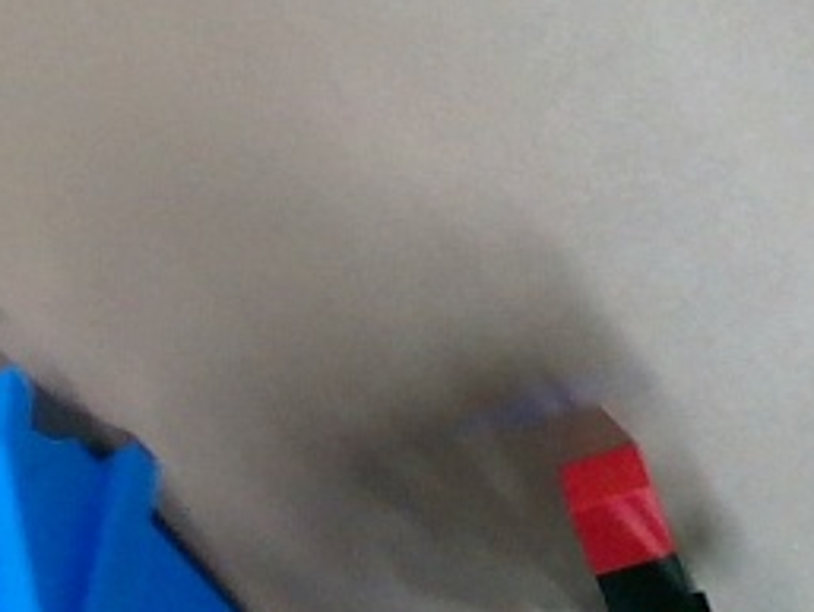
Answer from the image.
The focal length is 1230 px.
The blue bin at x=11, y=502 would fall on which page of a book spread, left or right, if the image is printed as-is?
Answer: left
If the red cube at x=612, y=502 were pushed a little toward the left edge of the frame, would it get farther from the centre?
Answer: no
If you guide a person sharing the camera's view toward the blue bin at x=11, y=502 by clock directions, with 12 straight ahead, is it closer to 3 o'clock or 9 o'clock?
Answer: 9 o'clock
